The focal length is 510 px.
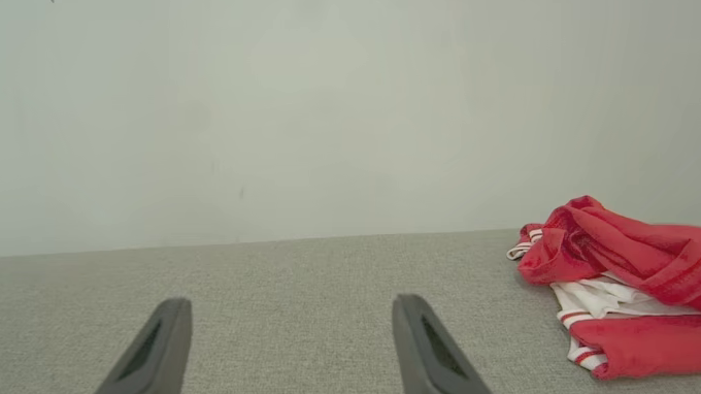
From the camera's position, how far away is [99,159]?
63.6 centimetres

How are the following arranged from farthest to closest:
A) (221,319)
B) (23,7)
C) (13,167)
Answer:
(13,167) → (23,7) → (221,319)

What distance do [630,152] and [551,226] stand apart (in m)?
0.316

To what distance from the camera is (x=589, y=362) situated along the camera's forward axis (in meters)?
0.278

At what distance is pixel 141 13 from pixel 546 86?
1.532 feet

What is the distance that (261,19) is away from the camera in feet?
1.925

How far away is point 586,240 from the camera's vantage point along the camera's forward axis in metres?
0.360

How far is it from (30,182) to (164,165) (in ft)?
0.619

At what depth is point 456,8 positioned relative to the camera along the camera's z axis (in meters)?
0.585

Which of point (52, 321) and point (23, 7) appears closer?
point (52, 321)

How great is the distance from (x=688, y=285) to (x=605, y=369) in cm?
7.1

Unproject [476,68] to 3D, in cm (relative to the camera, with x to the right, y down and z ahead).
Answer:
(14.0, -14.3, 60.4)

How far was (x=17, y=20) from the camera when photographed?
0.584 m

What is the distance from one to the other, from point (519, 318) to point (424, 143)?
1.095ft

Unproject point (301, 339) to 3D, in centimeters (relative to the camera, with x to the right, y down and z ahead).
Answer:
(-3.1, 8.9, 30.8)

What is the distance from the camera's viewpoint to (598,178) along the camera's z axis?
0.643 metres

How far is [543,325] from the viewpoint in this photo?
321 millimetres

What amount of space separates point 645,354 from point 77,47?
0.633 m

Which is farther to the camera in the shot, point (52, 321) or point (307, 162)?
point (307, 162)

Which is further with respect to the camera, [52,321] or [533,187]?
[533,187]

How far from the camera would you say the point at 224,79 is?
60.6cm

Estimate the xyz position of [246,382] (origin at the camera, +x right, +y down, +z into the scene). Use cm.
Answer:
(-5.8, 10.4, 27.3)

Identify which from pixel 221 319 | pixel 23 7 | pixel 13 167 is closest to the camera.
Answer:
pixel 221 319
